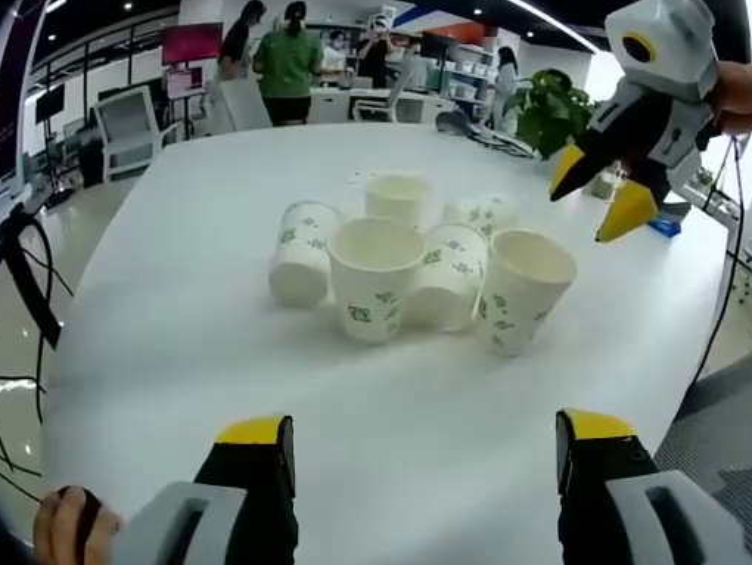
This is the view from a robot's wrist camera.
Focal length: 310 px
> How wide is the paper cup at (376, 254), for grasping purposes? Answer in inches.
Somewhere near 2.3 inches.
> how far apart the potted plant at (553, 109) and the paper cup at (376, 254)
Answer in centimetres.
Straight line: 72.1 centimetres.
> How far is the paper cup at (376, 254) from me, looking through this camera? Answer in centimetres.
About 24.3 centimetres.
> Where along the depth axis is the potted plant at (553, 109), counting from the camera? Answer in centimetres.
I'd say 69.1 centimetres.
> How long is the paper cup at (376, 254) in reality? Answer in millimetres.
About 95 millimetres.
